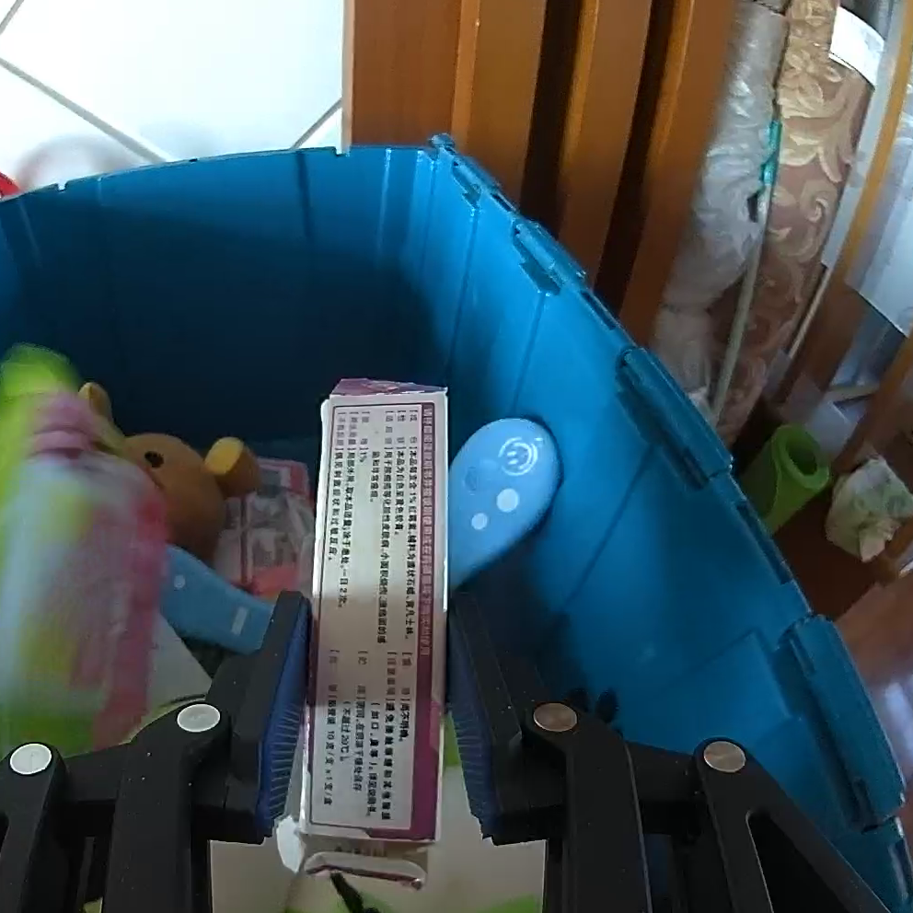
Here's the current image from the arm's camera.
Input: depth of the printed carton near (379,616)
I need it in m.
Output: 0.111 metres
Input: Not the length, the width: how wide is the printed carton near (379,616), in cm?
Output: 2.7 centimetres
